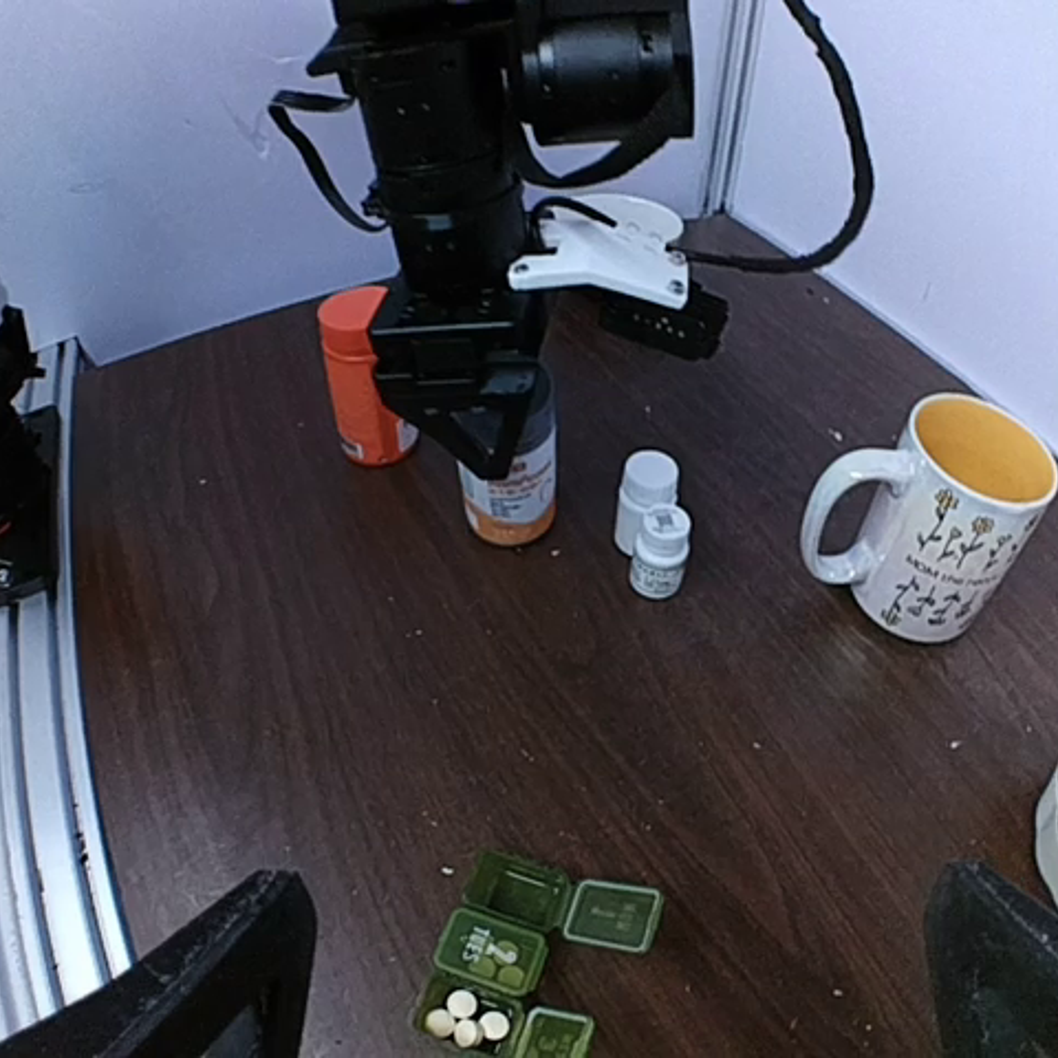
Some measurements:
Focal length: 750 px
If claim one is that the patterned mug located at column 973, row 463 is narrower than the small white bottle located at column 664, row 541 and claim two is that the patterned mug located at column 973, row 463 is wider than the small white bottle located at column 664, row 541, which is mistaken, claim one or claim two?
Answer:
claim one
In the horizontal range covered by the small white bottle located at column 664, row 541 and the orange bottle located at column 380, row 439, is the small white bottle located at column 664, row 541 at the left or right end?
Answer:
right
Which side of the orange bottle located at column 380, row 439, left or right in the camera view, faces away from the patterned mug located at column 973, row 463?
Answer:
left
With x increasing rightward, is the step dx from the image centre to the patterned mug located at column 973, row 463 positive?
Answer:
yes
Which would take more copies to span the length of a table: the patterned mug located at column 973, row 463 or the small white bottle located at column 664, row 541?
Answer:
the small white bottle
